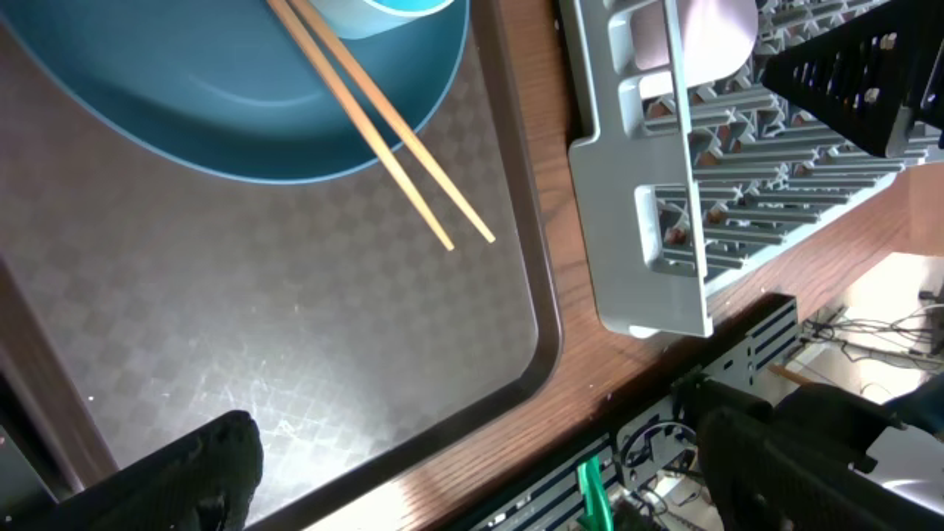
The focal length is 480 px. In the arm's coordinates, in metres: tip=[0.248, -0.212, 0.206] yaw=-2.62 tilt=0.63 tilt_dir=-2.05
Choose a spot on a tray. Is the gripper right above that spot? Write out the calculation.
Tray: at (273, 301)
Spot straight below the gripper: (282, 281)
Offset right in the picture: about -0.006 m
Offset up in the picture: about -0.012 m
Picture right, in the arm's axes = (cos(yaw), sin(yaw)) = (cos(-2.62), sin(-2.62)) = (-0.867, -0.498)
Picture up, in the arm's axes = (-sin(yaw), cos(yaw)) = (0.498, -0.867)
Move = offset right * picture right + offset up * picture up = -0.006 * (-0.867, -0.498) + (-0.012) * (0.498, -0.867) = (-0.001, 0.013) m
Goal = tip + move = (0.248, -0.212) + (-0.001, 0.013) = (0.247, -0.199) m
Length of the move = sqrt((-0.001)^2 + 0.013^2) = 0.013 m
Lined up (within 0.02 m)? 0.013 < 0.02, so yes
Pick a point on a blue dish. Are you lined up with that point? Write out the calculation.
Blue dish: at (188, 71)
Spot straight below the gripper: (282, 281)
Offset right in the picture: about -0.041 m
Offset up in the picture: about 0.110 m
Picture right, in the arm's axes = (cos(yaw), sin(yaw)) = (cos(-2.62), sin(-2.62)) = (-0.867, -0.498)
Picture up, in the arm's axes = (-sin(yaw), cos(yaw)) = (0.498, -0.867)
Move = offset right * picture right + offset up * picture up = -0.041 * (-0.867, -0.498) + 0.110 * (0.498, -0.867) = (0.090, -0.075) m
Goal = tip + move = (0.248, -0.212) + (0.090, -0.075) = (0.338, -0.287) m
Length of the move = sqrt(0.090^2 + (-0.075)^2) = 0.117 m
Lined up (within 0.02 m)? 0.117 >= 0.02, so no
